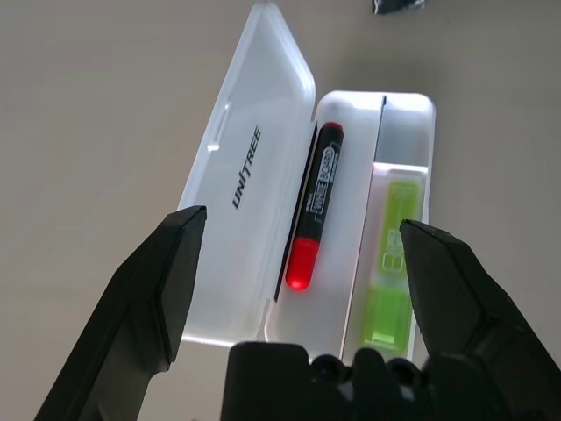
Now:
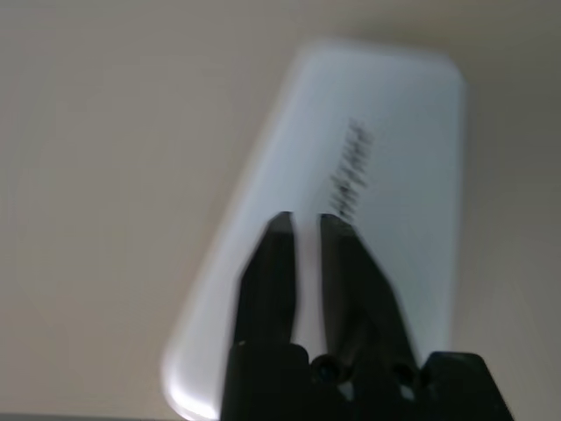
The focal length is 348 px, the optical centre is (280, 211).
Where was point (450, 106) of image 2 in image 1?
[428, 127]
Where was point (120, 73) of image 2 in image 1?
[168, 125]
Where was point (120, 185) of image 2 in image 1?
hidden
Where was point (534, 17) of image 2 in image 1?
[501, 18]
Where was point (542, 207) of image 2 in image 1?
[497, 202]
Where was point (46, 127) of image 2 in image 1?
[128, 182]
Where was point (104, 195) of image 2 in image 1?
hidden
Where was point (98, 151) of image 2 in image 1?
[171, 198]
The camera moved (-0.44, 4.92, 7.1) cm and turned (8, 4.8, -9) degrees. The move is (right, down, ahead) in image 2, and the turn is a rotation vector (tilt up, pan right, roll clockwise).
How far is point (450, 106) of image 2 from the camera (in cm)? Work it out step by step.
Match in image 1: (428, 127)
Lens distortion: small
Without the rotation = (428, 127) rotated by (-8, -4.8, 9) degrees = (399, 199)
Parallax in y = 199 − 106 = 93 px
Pixels from centre = 199 − 211 = -12 px
Depth = (focal length × move down − pixels from centre × move ahead) / parallax = (348 × 4.92 − (-12) × 7.1) / 93 = (1712.16 − (-85.2)) / 93 = 1797.36 / 93 = 19.3 cm
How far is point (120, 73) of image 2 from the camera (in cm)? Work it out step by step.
Match in image 1: (168, 125)
Lens distortion: small
Without the rotation = (168, 125) rotated by (-8, -4.8, 9) degrees = (150, 155)
Parallax in y = 155 − 73 = 82 px
Pixels from centre = 155 − 211 = -56 px
Depth = (focal length × move down − pixels from centre × move ahead) / parallax = (348 × 4.92 − (-56) × 7.1) / 82 = (1712.16 − (-397.6)) / 82 = 2109.76 / 82 = 25.7 cm
